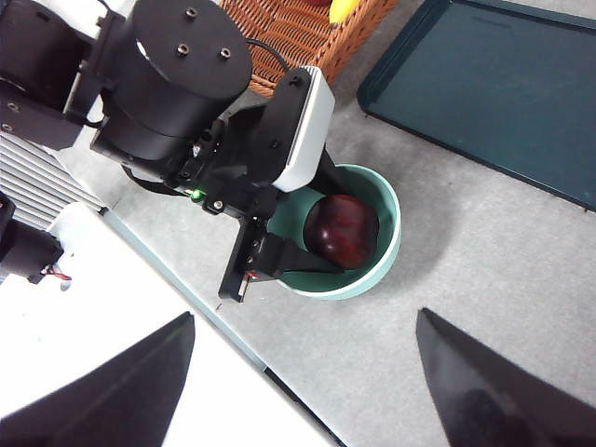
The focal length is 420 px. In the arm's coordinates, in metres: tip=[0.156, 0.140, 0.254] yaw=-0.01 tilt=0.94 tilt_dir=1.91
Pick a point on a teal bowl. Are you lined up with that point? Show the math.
Teal bowl: pixel (369, 186)
Spot straight below the gripper: (437, 399)
Error right in the picture ≈ -0.023 m
Error up in the picture ≈ 0.157 m
Picture right, in the arm's axes = (cos(yaw), sin(yaw)) = (cos(-0.01), sin(-0.01)) = (1.000, -0.010)
Picture up, in the arm's axes = (-sin(yaw), cos(yaw)) = (0.010, 1.000)
Move = error right * picture right + error up * picture up = -0.023 * (1.000, -0.010) + 0.157 * (0.010, 1.000) = (-0.021, 0.157) m
New position = tip + move = (0.156, 0.140) + (-0.021, 0.157) = (0.135, 0.297) m
Length of the move = sqrt((-0.021)^2 + 0.157^2) = 0.158 m
Lined up (within 0.02 m)? 0.158 >= 0.02, so no
